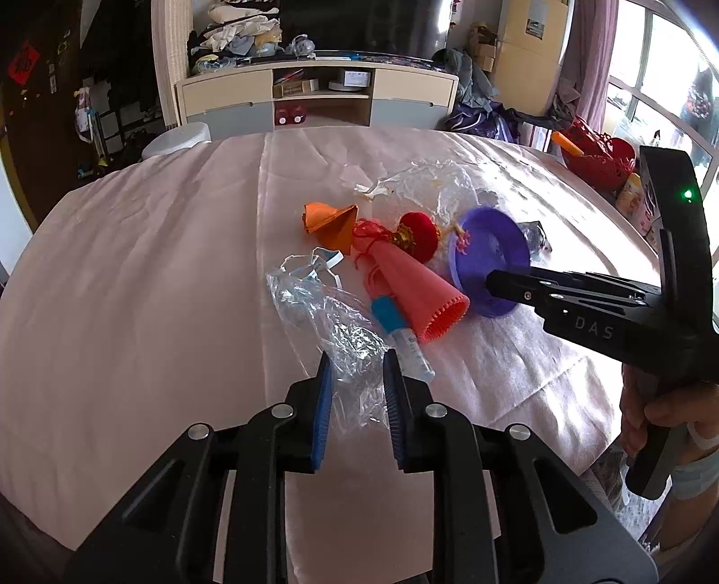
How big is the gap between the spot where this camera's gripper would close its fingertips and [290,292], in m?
0.05

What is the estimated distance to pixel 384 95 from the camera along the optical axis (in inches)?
46.18

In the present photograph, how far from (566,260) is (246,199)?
1.087ft

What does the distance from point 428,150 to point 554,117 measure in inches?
68.68

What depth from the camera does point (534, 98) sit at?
48.65 inches

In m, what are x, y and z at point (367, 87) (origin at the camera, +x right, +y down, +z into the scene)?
(0.037, -1.049, 1.159)

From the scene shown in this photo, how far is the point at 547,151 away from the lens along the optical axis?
1355 mm

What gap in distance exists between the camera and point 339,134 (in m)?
0.37

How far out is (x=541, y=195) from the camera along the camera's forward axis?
1.068 feet

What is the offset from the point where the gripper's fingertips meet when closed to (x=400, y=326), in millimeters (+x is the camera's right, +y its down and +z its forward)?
(22, -15, 17)

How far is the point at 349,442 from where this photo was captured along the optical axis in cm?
11.9

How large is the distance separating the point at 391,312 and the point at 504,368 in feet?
0.27

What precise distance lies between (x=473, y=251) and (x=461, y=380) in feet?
0.28

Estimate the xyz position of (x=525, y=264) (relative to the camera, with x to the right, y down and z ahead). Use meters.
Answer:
(0.117, -0.018, 0.171)

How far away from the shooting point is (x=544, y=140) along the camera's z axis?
129.6cm

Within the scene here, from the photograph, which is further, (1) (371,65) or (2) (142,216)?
(1) (371,65)

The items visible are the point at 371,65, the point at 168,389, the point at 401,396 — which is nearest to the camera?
the point at 401,396

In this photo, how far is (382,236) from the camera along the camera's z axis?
0.602 ft

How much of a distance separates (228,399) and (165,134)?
1.33m

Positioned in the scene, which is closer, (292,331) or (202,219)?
(292,331)

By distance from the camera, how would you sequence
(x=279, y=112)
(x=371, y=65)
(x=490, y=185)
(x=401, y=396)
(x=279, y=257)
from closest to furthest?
(x=401, y=396) → (x=279, y=257) → (x=490, y=185) → (x=371, y=65) → (x=279, y=112)

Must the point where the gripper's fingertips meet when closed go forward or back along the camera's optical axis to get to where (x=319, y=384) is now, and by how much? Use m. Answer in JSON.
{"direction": "back", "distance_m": 0.041}

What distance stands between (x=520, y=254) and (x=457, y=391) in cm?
10.6

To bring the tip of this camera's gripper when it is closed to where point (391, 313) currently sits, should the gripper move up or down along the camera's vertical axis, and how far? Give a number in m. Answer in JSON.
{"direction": "up", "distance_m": 0.021}

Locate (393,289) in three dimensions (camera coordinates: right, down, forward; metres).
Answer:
(0.020, 0.000, 0.164)

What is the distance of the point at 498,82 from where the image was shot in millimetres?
1260

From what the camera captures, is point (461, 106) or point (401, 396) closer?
point (401, 396)
